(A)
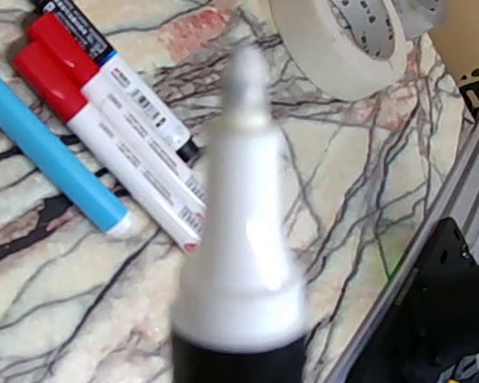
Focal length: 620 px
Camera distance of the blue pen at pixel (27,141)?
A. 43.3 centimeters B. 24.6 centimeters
B. 24.6 centimeters
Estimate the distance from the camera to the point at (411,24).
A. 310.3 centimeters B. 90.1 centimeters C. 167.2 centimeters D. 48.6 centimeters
D. 48.6 centimeters
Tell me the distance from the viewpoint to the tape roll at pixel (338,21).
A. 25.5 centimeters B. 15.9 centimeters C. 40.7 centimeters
C. 40.7 centimeters
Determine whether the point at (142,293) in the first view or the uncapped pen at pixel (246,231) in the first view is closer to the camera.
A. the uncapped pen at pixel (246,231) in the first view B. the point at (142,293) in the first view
A. the uncapped pen at pixel (246,231) in the first view
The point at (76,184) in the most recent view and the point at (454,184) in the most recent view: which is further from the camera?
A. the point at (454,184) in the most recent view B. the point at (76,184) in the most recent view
A. the point at (454,184) in the most recent view
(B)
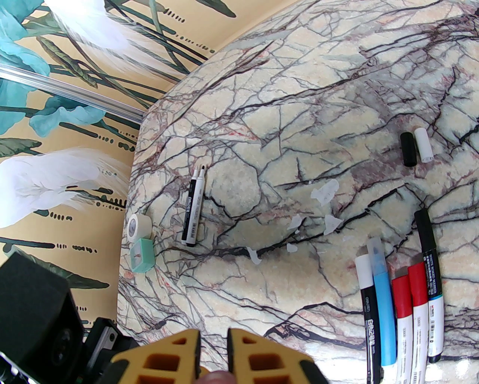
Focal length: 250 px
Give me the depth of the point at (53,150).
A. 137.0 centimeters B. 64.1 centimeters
B. 64.1 centimeters
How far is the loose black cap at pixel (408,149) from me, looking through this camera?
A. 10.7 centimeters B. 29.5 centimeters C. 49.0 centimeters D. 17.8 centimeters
D. 17.8 centimeters
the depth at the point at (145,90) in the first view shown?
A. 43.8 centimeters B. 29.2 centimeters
B. 29.2 centimeters
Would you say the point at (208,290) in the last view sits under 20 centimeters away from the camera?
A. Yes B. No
B. No
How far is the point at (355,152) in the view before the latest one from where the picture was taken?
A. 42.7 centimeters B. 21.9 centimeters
A. 42.7 centimeters
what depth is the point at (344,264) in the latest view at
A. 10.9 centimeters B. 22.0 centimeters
B. 22.0 centimeters
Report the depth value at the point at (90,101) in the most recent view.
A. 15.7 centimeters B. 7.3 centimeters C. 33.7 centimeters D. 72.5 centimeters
D. 72.5 centimeters
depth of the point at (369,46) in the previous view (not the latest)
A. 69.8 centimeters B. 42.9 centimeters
B. 42.9 centimeters
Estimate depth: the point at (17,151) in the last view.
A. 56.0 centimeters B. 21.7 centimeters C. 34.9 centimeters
A. 56.0 centimeters
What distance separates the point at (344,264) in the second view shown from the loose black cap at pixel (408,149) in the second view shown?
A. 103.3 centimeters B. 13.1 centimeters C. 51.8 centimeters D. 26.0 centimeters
B. 13.1 centimeters
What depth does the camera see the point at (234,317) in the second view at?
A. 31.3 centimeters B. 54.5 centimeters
A. 31.3 centimeters
